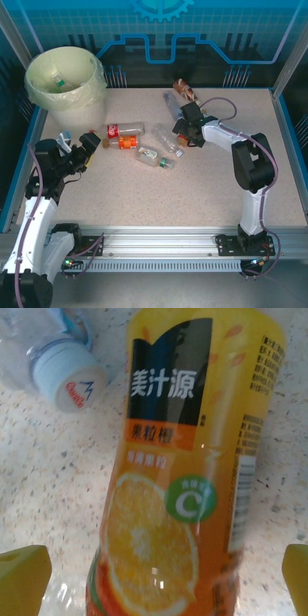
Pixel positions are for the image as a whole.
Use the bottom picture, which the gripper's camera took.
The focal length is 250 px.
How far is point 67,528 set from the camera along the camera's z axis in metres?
0.17

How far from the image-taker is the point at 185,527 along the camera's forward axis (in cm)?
7.9

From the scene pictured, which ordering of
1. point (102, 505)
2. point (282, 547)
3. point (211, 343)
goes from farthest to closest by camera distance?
point (102, 505) > point (282, 547) > point (211, 343)

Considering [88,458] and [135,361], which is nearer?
[135,361]

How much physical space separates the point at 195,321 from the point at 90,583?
0.321 ft

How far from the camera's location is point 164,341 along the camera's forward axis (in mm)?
78

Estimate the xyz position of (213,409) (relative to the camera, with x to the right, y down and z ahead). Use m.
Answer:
(0.018, -0.016, 0.076)

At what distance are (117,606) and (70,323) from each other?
130 millimetres

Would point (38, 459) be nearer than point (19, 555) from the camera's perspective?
No

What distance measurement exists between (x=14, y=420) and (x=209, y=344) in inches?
6.18

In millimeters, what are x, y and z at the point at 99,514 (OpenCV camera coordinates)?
(-34, 32, 157)

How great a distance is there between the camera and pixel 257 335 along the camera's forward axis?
2.92 inches

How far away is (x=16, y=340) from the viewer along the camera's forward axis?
0.12 metres

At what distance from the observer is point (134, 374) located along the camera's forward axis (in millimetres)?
87

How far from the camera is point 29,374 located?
0.416ft

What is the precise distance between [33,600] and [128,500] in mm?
46

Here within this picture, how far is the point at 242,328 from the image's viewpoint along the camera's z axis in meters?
0.07
